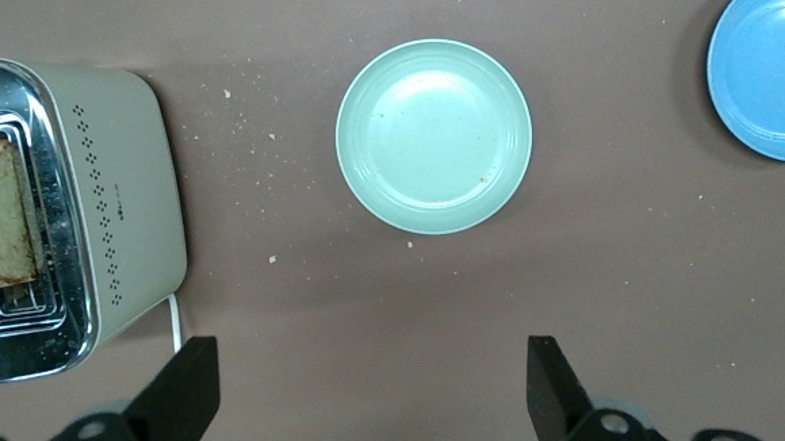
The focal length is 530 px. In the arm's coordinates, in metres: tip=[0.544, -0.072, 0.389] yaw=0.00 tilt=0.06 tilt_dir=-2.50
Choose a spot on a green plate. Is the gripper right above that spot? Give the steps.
Green plate: pixel (432, 137)
Where the gripper would land: (416, 162)
Gap right in the picture ~ 0.017 m
Gap up in the picture ~ 0.026 m
Picture right, in the arm's axes = (cos(yaw), sin(yaw)) = (cos(0.00), sin(0.00)) = (1.000, 0.000)
Picture up, in the arm's axes = (-sin(yaw), cos(yaw)) = (0.000, 1.000)
Move = gap right * picture right + gap up * picture up = 0.017 * (1.000, 0.000) + 0.026 * (0.000, 1.000) = (0.017, 0.026) m
Goal = tip + move = (0.544, -0.072) + (0.017, 0.026) = (0.561, -0.046) m
Distance to move = sqrt(0.017**2 + 0.026**2) = 0.031 m
Lined up (within 0.02 m)? 0.031 >= 0.02, so no
